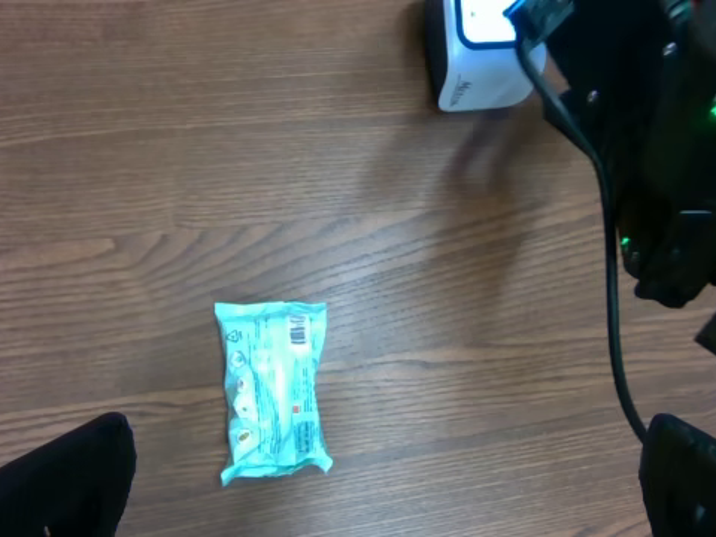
Find the distance between point 85,336 and the camera.
Depth: 37.1cm.
From the camera, how far is point 476,316?
It's about 41.3cm away.
Please compare point 704,214 and point 333,249 and say which is nearer to the camera.
Point 704,214 is closest.
Tell me the distance from the viewpoint to point 291,337.
37.6cm from the camera.
Kindly provide the distance between point 704,214 and point 291,337.
They're about 28.0cm apart.
I'd like to know the distance between point 24,325 and point 258,361.
It's about 17.5cm.
What's the range from the camera to point 258,361?
Point 258,361 sits about 36.6cm away.
How far off is point 24,325 from whoever took this picture?
Somewhere near 36.7cm.
